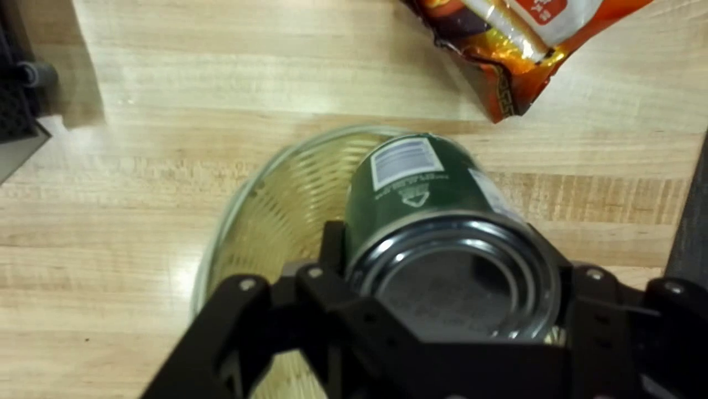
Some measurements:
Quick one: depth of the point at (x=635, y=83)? Around 207 millimeters.
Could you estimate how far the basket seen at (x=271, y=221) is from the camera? Approximately 196 millimeters.
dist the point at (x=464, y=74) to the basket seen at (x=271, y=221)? It's about 120 millimeters.
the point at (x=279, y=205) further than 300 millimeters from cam no
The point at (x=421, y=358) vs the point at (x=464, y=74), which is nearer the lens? Pretty sure it's the point at (x=421, y=358).
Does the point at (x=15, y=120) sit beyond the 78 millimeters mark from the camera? yes
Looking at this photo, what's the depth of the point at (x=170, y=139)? Somewhere near 209 millimeters.
